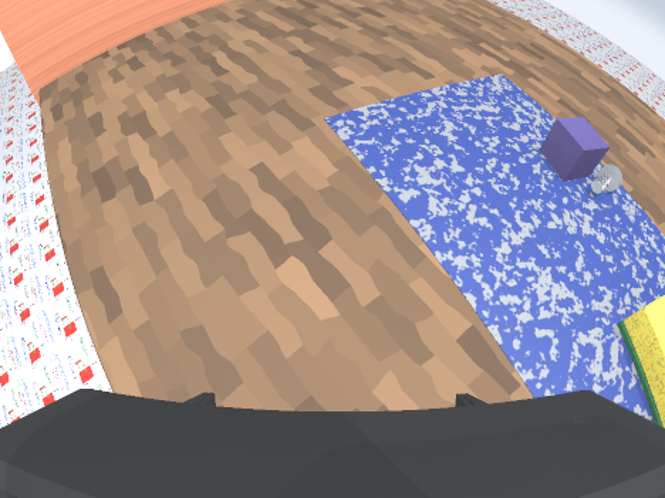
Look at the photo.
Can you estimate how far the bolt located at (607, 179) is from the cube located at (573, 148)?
Best guess: 4.6 centimetres.
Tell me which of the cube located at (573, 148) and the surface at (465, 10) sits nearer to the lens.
That's the cube located at (573, 148).
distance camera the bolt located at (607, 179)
About 24.8 centimetres from the camera.
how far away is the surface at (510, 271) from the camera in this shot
The depth is 22.0 centimetres.
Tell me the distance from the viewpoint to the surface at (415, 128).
Close to 28.9 centimetres.
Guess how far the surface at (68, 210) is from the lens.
24.3 centimetres.
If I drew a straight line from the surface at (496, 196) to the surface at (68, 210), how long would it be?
~33.4 centimetres
